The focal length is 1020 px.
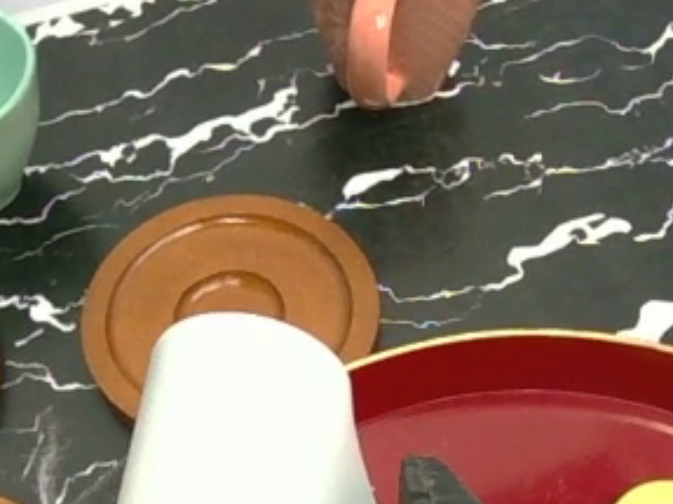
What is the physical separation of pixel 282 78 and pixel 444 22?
8.7 centimetres

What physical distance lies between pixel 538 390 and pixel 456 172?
0.358ft

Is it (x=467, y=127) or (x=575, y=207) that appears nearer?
(x=575, y=207)

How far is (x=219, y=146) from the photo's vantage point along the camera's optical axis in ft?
1.433

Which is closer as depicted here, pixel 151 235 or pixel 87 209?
pixel 151 235

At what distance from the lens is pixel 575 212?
0.411 meters

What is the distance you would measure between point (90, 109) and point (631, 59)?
24.0cm

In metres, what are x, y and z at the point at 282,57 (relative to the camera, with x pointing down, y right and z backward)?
(-0.086, -0.024, -0.469)

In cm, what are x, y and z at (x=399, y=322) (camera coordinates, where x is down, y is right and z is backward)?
(2.7, 2.4, -38.1)

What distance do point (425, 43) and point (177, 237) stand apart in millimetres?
124

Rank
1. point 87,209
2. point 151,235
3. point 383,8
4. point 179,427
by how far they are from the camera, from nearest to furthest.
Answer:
point 179,427 < point 383,8 < point 151,235 < point 87,209

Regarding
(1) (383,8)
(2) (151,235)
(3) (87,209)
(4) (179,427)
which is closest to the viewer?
(4) (179,427)

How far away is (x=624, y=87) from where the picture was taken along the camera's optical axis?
0.452 meters

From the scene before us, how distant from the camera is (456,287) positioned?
390 mm

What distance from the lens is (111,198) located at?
1.383 ft

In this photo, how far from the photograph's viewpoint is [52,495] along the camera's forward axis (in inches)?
13.40

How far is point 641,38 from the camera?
1.544 feet

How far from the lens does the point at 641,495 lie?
0.323 m

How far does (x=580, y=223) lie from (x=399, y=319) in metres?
0.086

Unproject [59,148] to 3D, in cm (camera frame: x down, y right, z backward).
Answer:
(-4.3, -11.8, -43.9)

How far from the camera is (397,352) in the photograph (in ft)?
1.116

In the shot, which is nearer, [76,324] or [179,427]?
[179,427]
